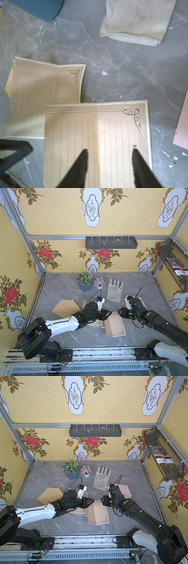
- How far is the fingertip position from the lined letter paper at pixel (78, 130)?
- About 6 in
